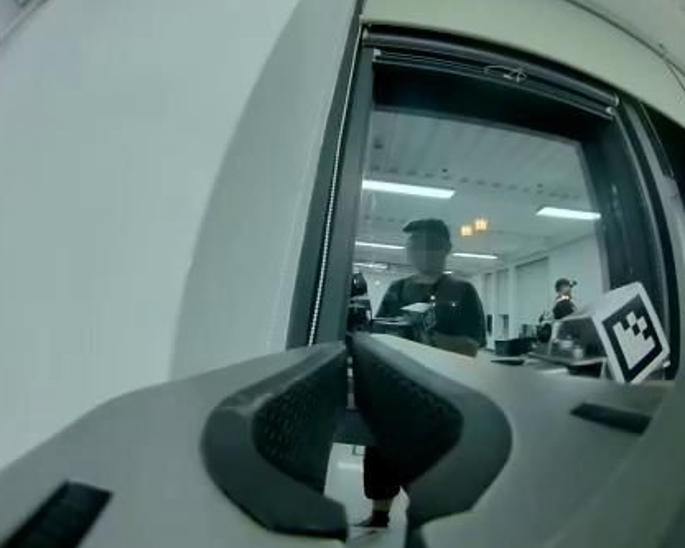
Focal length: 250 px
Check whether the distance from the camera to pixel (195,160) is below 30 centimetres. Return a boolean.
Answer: true
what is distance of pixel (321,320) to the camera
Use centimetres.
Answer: 38.1 centimetres.
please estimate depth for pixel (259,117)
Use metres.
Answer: The camera is 0.161 metres from pixel (259,117).
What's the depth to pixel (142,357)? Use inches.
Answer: 4.5 inches.
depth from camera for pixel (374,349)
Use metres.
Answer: Around 0.102 metres.
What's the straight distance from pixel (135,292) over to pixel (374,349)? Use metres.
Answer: Roughly 0.130 metres in a straight line.
